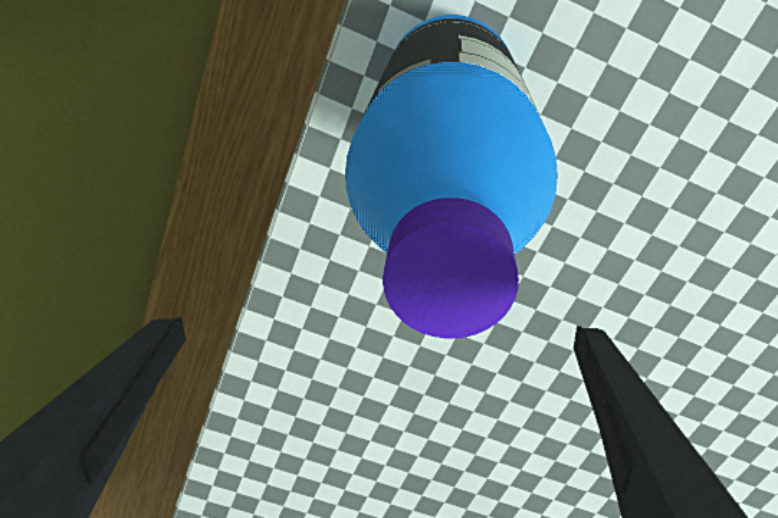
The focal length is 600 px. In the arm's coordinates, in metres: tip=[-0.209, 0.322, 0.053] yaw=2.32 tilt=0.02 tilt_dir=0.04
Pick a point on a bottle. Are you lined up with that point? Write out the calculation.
Bottle: pixel (450, 153)
Going straight down, the gripper lands at: (390, 277)
Gap right in the picture ~ 0.013 m
Gap up in the picture ~ 0.018 m
Picture right, in the arm's axes = (cos(yaw), sin(yaw)) = (cos(2.32), sin(2.32)) = (-0.681, 0.732)
Picture up, in the arm's axes = (-sin(yaw), cos(yaw)) = (-0.732, -0.681)
Move = gap right * picture right + gap up * picture up = 0.013 * (-0.681, 0.732) + 0.018 * (-0.732, -0.681) = (-0.022, -0.003) m
Goal = tip + move = (-0.209, 0.322) + (-0.022, -0.003) = (-0.231, 0.319) m
Distance to move = sqrt((-0.022)**2 + (-0.003)**2) = 0.022 m
Lined up (within 0.02 m)? 0.022 >= 0.02, so no
